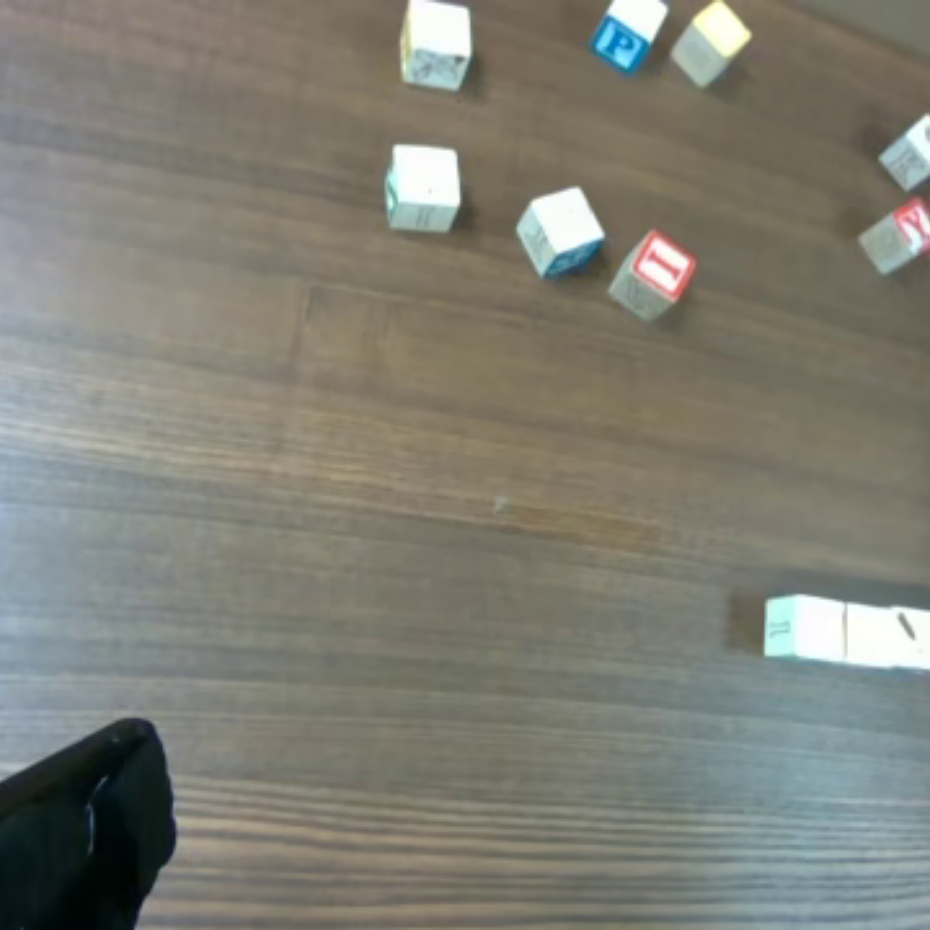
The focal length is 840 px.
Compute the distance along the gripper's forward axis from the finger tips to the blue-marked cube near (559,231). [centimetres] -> About 36.0 cm, forward only.
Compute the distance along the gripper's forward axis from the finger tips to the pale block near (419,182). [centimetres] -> About 34.8 cm, forward only.
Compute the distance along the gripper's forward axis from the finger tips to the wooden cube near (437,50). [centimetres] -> About 40.2 cm, forward only.
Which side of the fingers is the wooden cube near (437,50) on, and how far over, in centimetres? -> That's 7.5 cm left.
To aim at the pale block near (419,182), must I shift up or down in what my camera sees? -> Head up to aim at the pale block near (419,182).
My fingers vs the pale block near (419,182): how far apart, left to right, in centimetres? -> Roughly 7.9 cm left for the pale block near (419,182).
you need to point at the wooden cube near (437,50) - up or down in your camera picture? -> Up, in its own frame.
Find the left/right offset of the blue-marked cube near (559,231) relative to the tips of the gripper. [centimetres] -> About 1.3 cm left.
